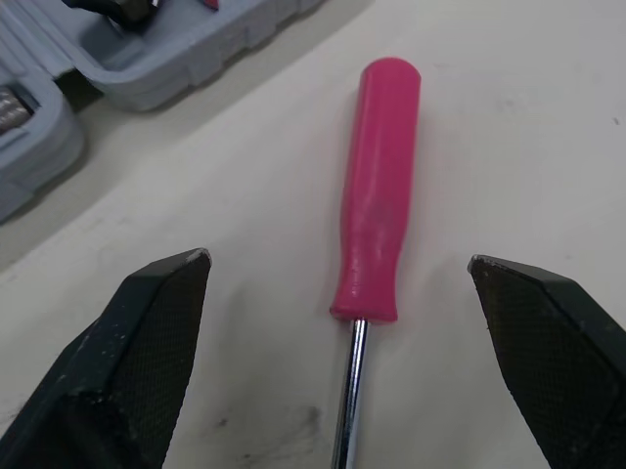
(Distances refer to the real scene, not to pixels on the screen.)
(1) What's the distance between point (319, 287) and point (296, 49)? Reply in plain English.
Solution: ~3.6 in
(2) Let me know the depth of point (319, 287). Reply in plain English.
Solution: Its depth is about 4.4 in.
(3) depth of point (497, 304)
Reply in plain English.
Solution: I'd estimate 3.5 in.
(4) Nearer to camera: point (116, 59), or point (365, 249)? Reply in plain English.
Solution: Should be point (365, 249).
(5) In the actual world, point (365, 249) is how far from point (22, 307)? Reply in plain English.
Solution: Around 3.9 in, point to point.
